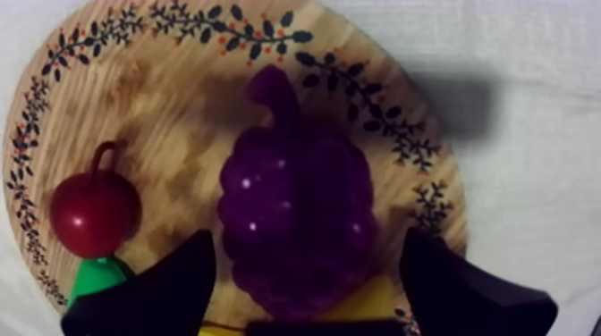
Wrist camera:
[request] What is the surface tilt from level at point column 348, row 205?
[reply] 35 deg.
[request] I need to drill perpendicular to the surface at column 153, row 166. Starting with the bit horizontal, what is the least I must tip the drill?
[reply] 88 deg.
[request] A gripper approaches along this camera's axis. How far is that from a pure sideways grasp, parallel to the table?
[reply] 71 deg.
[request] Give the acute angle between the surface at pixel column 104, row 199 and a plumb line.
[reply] 19 deg.
